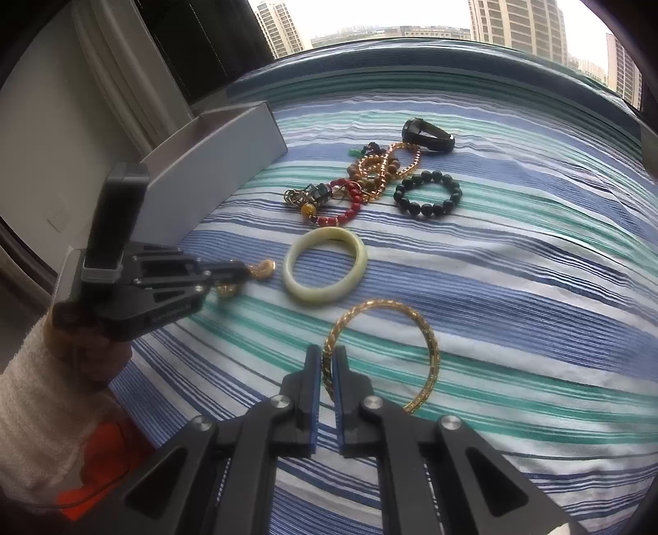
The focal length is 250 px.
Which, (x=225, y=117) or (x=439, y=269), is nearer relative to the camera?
(x=439, y=269)

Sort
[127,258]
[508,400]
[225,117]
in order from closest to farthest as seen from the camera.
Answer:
[508,400] < [127,258] < [225,117]

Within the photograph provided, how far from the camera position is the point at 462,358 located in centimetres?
15.4

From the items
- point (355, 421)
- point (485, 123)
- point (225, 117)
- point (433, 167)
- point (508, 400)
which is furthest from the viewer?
point (225, 117)

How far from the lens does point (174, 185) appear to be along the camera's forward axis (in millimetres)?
278

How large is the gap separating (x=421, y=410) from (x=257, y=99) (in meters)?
0.820

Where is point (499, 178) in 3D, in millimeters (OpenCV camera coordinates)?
(206, -125, 230)

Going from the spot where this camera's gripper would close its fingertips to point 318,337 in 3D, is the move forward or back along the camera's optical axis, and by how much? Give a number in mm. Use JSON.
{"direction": "forward", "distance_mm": 65}

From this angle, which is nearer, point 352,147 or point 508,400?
point 508,400

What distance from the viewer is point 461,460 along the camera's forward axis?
46 mm

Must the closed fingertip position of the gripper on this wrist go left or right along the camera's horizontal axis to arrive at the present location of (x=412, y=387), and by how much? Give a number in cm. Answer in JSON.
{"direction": "right", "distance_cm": 5.7}

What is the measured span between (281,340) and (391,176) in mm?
214

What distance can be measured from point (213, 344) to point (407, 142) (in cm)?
34.1

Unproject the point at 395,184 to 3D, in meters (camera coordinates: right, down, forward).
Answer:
(0.079, -0.114, 0.267)

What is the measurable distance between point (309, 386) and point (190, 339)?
7.76 inches

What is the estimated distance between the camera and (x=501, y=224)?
199 mm

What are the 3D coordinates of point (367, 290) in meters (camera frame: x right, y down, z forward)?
(0.033, 0.006, 0.204)

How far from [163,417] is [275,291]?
0.175 meters

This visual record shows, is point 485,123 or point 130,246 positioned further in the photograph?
point 485,123

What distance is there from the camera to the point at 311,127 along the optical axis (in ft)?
1.364

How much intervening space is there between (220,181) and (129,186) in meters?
0.258

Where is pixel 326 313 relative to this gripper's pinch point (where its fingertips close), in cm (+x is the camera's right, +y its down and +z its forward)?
(-0.1, -1.2, 7.4)

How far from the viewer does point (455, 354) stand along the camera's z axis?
0.157m

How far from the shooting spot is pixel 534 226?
18.7cm

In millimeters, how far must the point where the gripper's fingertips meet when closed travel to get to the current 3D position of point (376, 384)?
58

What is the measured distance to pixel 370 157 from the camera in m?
0.287

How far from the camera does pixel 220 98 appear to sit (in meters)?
0.618
